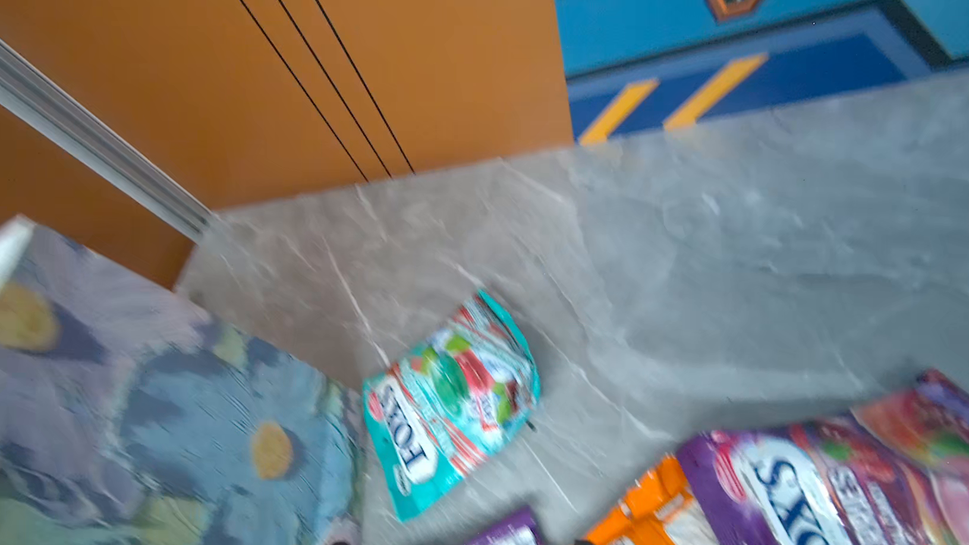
Operator: As a diptych made by cutting this image in two, which panel shows the orange packet at 657,543, left or right?
Robot: right
Operator: If this image were shown on a transparent display and viewed from its front, is the teal snack packet at 451,399 to the right or left of the orange packet at 657,543?
Robot: left
